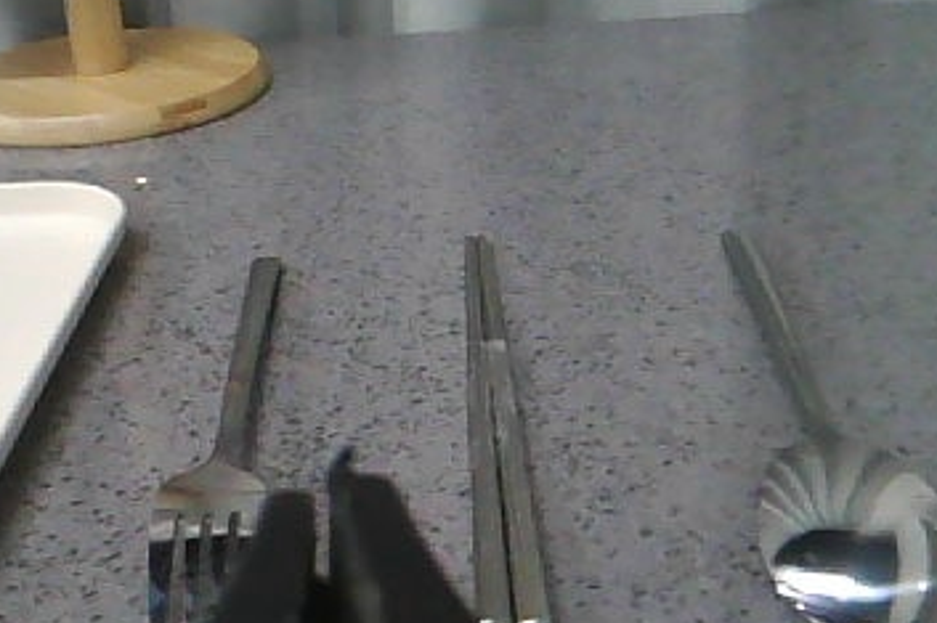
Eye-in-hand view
Looking down the gripper's axis, the fingertips are behind the fork by 13.4 cm.
The gap from the gripper tips to the spoon is around 17.4 cm.
The off-center distance of the fork from the gripper centerline is 2.5 cm to the left.
